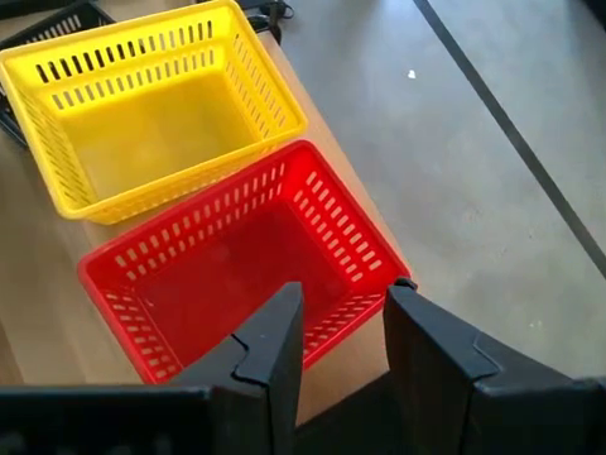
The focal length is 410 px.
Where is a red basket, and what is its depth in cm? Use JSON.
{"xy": [277, 228], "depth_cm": 30.2}
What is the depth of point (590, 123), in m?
1.861
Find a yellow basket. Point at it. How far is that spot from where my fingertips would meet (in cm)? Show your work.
Where the fingertips would meet: pixel (346, 298), depth ≈ 10.9 cm
Yellow basket: pixel (153, 101), depth ≈ 30.8 cm
Ahead = object depth - fingertip depth = 30.8 - 10.9 = 19.9 cm
Right of the fingertips ≈ -12.7 cm
Down from the fingertips ≈ -11.5 cm
Distance = sqrt(ahead^2 + right^2 + down^2) = sqrt(19.9^2 + (-12.7)^2 + (-11.5)^2) = 26.3 cm
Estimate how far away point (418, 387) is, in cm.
8.1
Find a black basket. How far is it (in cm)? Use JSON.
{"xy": [80, 19], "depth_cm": 45.4}
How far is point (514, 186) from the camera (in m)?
1.629
